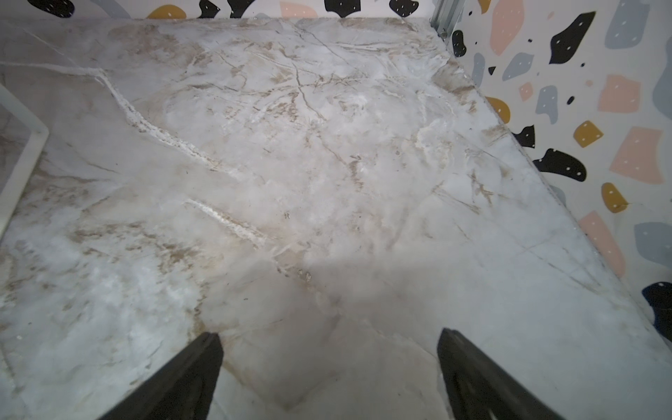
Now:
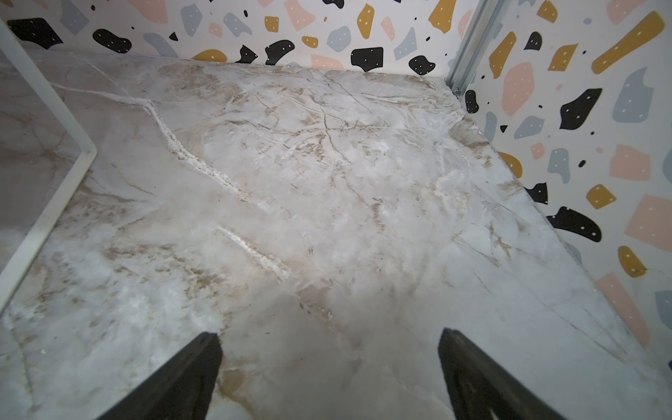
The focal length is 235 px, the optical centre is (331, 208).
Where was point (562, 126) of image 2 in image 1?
[551, 61]
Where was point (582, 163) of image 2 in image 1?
[570, 99]
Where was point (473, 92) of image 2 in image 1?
[460, 33]
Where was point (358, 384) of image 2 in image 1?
[338, 337]
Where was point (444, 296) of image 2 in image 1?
[424, 247]
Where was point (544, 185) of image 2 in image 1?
[531, 128]
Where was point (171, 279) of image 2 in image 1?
[143, 256]
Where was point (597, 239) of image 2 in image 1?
[582, 179]
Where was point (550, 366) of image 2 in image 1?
[525, 304]
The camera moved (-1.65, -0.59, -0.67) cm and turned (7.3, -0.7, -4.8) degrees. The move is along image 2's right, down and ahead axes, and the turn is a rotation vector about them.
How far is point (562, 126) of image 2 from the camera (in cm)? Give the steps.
Match in image 1: (551, 61)
Lens distortion: small, but non-square pixels can throw off triangulation
Depth ≈ 27.7 cm
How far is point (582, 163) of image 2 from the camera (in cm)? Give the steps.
Match in image 1: (570, 99)
Lens distortion: small, but non-square pixels can throw off triangulation
Depth ≈ 25.7 cm
